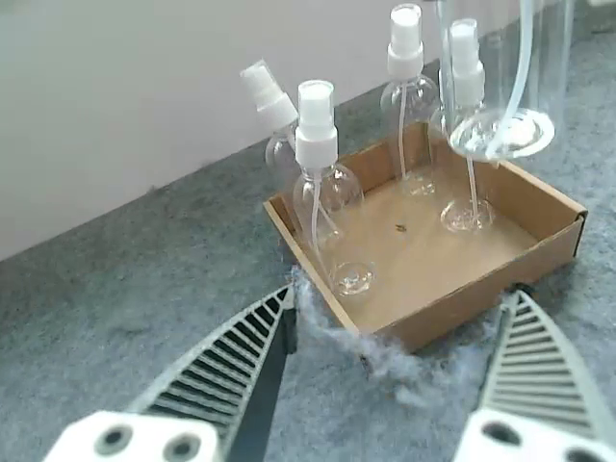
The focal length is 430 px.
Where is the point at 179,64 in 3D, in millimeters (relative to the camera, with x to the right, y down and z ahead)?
(-122, -158, 413)

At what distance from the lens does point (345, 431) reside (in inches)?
9.26

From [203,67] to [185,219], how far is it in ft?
0.488

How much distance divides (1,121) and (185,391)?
41.0cm

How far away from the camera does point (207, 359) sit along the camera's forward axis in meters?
0.099

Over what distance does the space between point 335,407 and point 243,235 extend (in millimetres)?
177

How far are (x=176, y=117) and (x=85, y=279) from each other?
7.04 inches

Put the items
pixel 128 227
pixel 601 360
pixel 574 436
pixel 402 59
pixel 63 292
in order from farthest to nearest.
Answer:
pixel 128 227, pixel 63 292, pixel 402 59, pixel 601 360, pixel 574 436

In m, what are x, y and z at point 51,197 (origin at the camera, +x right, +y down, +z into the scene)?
(-0.261, -0.034, 0.444)

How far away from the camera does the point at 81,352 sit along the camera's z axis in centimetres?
33.1

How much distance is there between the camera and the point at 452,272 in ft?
0.941

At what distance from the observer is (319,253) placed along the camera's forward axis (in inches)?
11.34

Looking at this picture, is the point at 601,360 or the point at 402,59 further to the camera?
the point at 402,59

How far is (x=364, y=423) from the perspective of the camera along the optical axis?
0.235 metres

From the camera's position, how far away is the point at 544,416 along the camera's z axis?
7.5cm

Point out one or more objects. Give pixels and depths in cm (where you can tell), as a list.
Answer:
- held bottle (500, 107)
- box (481, 290): 24.2 cm

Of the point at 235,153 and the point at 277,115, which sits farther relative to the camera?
the point at 235,153

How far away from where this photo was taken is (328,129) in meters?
0.216
